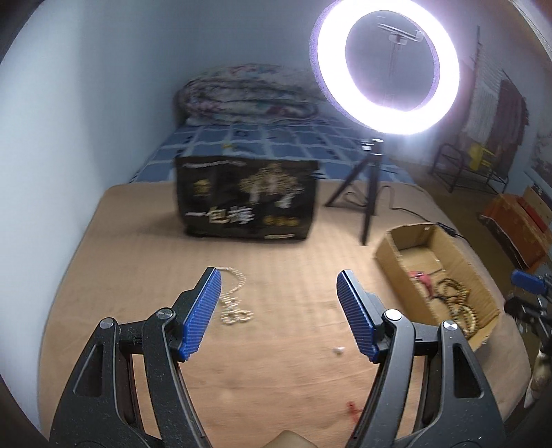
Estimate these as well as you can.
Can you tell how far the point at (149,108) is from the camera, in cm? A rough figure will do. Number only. 60
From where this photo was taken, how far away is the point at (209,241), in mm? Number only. 366
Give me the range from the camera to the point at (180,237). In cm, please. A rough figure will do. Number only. 36
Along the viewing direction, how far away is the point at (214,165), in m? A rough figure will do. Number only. 0.31
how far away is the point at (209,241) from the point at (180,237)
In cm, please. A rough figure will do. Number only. 6
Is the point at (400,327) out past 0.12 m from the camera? no
